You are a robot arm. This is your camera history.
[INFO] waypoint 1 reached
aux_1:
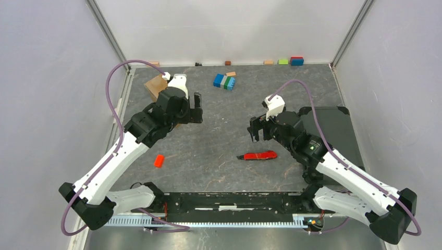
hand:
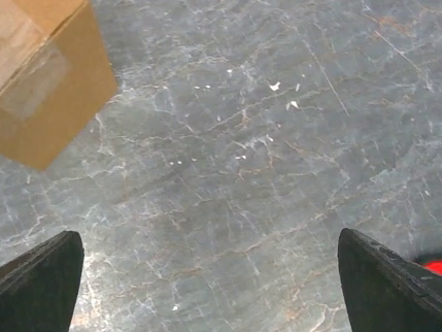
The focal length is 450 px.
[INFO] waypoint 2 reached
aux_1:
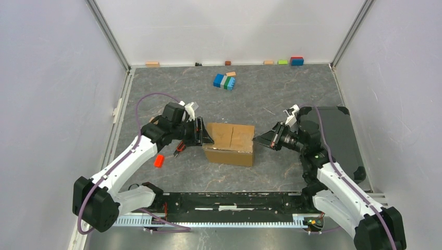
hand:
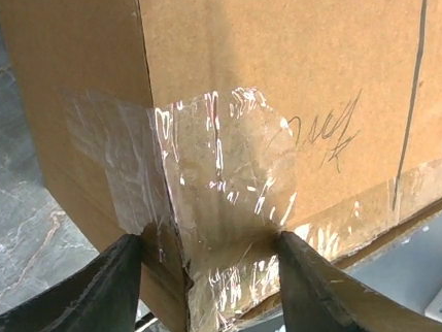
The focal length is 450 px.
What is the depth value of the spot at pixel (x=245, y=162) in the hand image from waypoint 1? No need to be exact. 17 in.
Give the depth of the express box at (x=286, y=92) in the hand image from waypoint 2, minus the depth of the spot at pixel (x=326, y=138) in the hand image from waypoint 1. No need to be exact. -12 in.
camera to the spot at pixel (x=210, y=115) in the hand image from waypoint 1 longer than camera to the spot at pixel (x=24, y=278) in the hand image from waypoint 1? Yes.
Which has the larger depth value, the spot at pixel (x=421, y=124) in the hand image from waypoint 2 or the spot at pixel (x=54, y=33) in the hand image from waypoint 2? The spot at pixel (x=421, y=124) in the hand image from waypoint 2.
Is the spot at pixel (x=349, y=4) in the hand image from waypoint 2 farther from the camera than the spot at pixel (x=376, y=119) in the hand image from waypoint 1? No.
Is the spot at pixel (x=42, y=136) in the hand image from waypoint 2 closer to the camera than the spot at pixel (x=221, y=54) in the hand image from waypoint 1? Yes.
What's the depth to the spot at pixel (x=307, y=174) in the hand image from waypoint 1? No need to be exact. 17 in.
